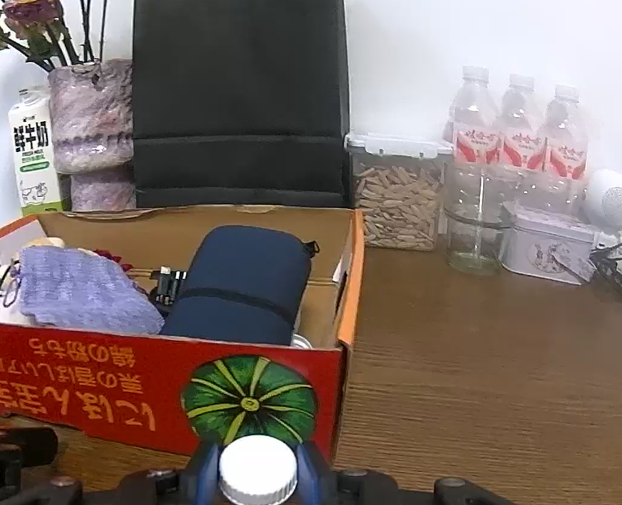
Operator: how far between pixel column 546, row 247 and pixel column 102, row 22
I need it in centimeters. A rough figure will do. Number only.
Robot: 63
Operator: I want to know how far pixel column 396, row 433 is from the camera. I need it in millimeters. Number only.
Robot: 226
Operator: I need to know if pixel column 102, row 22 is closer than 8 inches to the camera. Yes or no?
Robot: no
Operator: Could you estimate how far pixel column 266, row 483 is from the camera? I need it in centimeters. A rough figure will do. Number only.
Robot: 12
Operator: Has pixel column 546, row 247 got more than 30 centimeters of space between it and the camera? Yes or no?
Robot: yes
